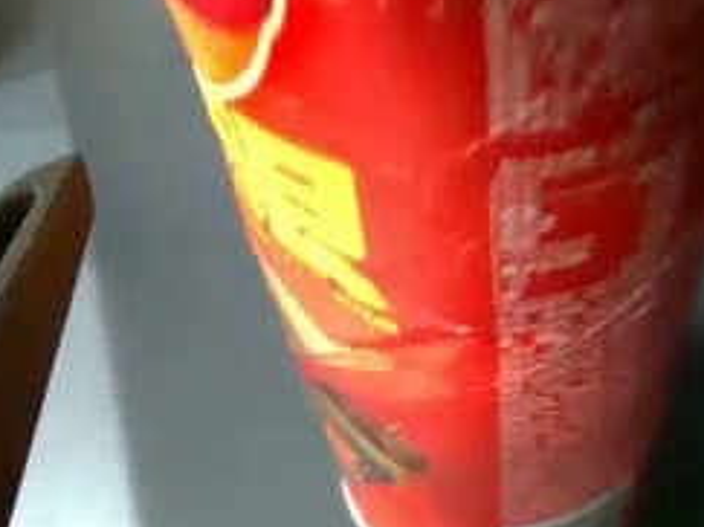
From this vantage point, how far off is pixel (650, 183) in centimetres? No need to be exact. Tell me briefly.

I'd estimate 9 centimeters.

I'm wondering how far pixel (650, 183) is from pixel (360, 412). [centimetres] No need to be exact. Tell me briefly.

Around 6 centimeters.

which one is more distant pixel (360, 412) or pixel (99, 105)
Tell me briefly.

pixel (99, 105)

